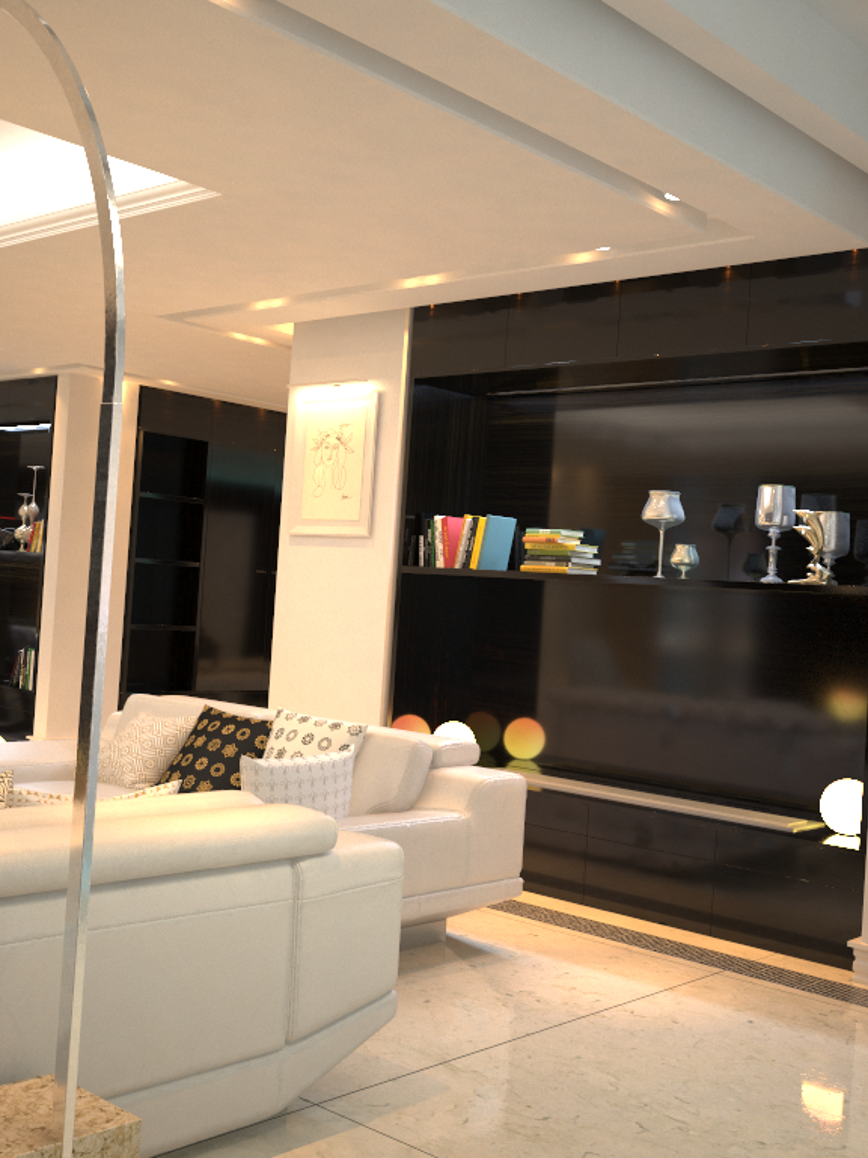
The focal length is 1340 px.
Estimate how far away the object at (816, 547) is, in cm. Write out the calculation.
Edge pixels: (814, 510), (809, 583)
Actual size: about 28.2 cm
Size in the image = sqrt((814 - 809)^2 + (583 - 510)^2) = 73 px
Depth = focal length * actual size / size in the image = 1340 * 28.2 / 73 = 517.6 cm
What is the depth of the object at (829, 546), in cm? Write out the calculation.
Edge pixels: (831, 510), (829, 583)
Actual size: about 29.2 cm
Size in the image = sqrt((831 - 829)^2 + (583 - 510)^2) = 73 px
Depth = focal length * actual size / size in the image = 1340 * 29.2 / 73 = 536.0 cm
